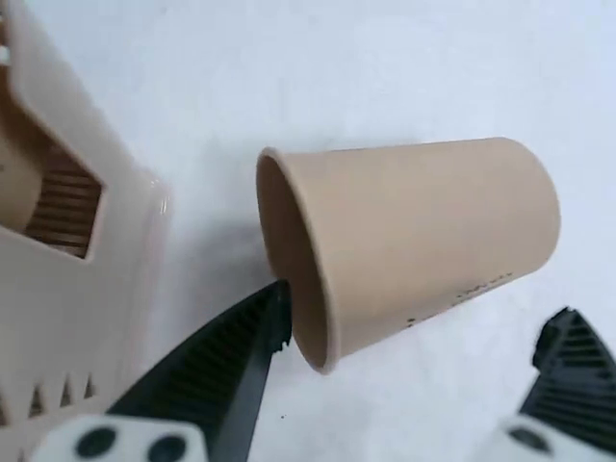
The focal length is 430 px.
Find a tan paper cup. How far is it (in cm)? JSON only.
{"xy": [383, 236], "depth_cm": 11.6}
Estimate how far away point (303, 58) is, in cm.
21.4
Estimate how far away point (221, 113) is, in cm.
20.3
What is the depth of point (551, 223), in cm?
14.2
